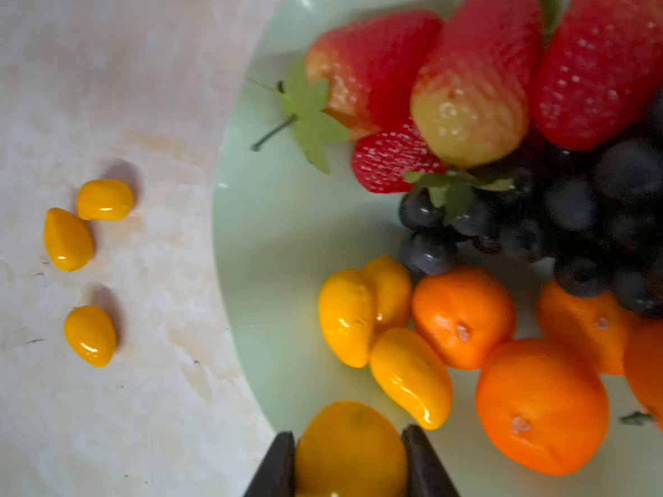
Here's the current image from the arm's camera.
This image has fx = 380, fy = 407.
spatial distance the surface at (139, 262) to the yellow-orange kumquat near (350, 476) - 9 inches
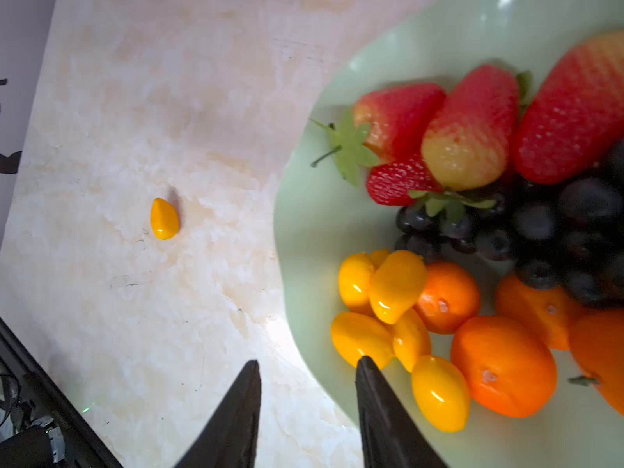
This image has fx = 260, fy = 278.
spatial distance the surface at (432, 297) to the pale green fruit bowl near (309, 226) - 3 inches
